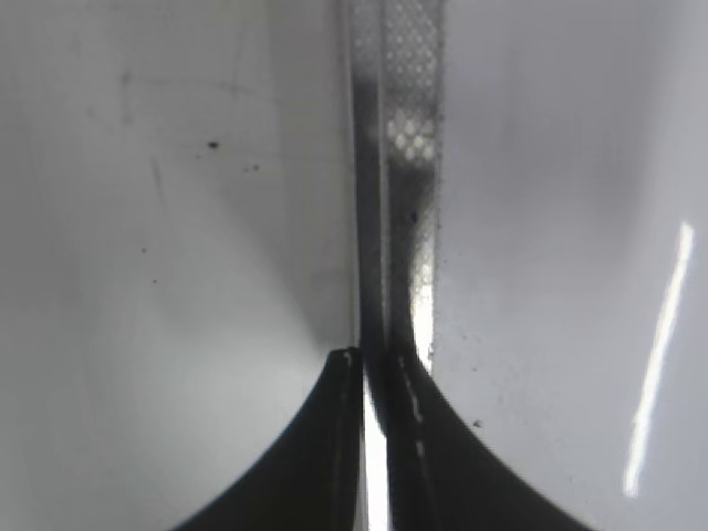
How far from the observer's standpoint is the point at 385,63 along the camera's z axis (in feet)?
0.330

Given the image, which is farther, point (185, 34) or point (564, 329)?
point (564, 329)

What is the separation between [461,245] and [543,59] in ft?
0.125

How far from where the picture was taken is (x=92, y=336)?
11.9 centimetres

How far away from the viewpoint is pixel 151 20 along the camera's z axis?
0.094 meters

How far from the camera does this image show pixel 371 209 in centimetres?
11.1

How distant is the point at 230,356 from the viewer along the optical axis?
0.406ft

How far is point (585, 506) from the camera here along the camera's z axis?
14.1 centimetres

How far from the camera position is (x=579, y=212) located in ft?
0.366

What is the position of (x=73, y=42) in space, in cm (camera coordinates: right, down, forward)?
(-4.8, -3.5, 9.5)

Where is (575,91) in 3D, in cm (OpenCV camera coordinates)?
(4.3, -3.0, 10.6)

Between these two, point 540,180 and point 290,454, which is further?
point 540,180

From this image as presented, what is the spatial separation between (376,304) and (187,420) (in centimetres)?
5.6

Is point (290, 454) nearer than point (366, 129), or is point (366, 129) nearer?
point (290, 454)

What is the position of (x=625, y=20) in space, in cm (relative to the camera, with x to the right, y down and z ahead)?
(5.0, -4.2, 10.1)

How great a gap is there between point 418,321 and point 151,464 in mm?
76

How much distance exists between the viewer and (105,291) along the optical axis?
11.5 cm

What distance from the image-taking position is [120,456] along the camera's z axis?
0.437 ft

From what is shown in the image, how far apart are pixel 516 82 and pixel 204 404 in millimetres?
98
